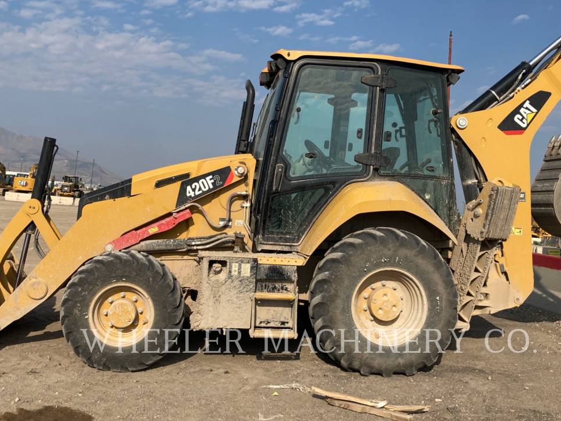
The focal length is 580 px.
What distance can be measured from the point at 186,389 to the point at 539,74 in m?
4.50

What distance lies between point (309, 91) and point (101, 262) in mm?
2345

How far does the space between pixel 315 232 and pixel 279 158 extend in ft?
2.44

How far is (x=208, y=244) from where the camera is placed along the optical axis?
5.23 metres

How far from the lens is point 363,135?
208 inches

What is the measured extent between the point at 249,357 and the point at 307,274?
94 centimetres

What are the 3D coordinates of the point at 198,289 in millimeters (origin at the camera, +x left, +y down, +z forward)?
(708, 683, 5136)

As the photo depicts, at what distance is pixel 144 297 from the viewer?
16.5ft

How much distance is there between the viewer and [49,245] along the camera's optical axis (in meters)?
5.52

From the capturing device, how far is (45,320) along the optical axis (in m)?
6.49

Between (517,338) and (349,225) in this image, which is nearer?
(349,225)

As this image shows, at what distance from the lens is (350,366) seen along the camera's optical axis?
4997 mm

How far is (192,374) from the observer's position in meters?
4.96

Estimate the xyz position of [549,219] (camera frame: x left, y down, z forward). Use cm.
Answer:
(-276, 9, 595)

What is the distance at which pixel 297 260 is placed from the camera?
5.14m

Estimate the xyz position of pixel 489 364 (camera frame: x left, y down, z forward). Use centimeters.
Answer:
(-196, 143, 551)

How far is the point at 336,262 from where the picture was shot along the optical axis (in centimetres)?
497

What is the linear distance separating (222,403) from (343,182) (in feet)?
6.99

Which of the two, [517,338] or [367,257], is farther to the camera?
[517,338]

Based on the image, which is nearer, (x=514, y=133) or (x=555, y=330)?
(x=514, y=133)

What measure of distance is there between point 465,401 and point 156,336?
2.51m
